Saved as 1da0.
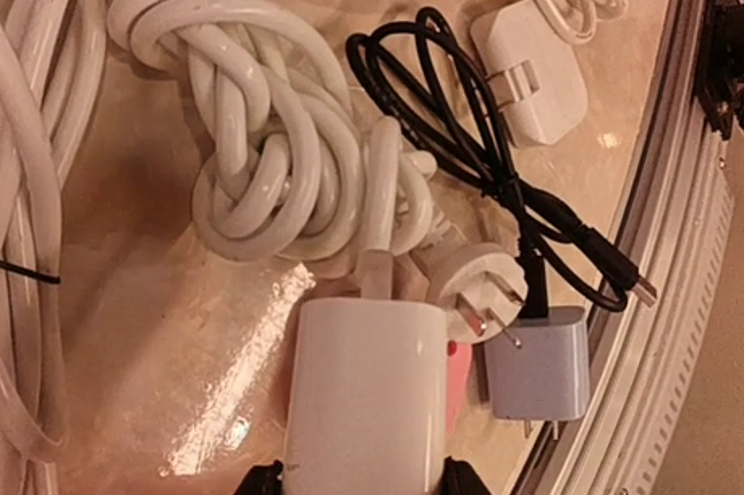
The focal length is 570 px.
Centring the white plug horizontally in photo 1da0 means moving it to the left.
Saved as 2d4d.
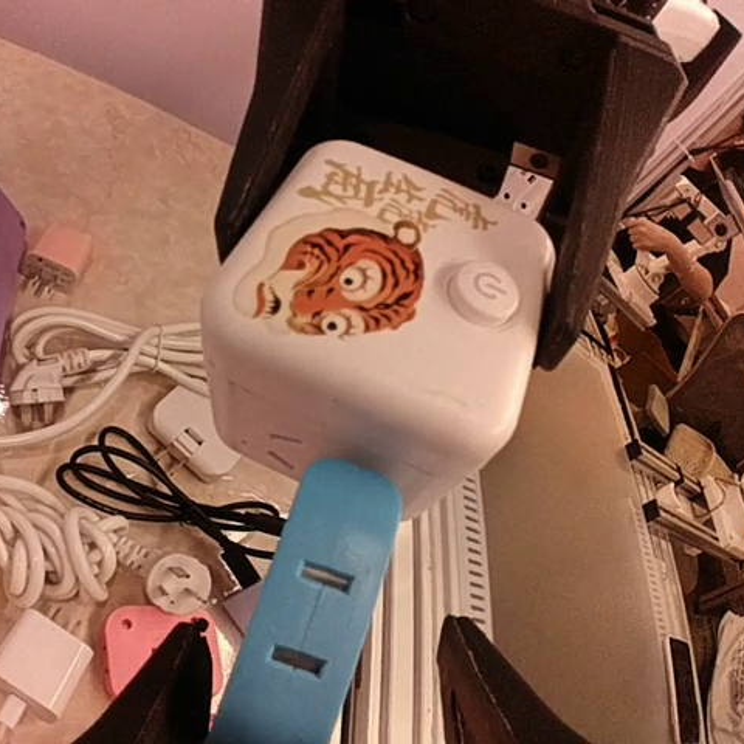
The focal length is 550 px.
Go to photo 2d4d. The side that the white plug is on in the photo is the left.
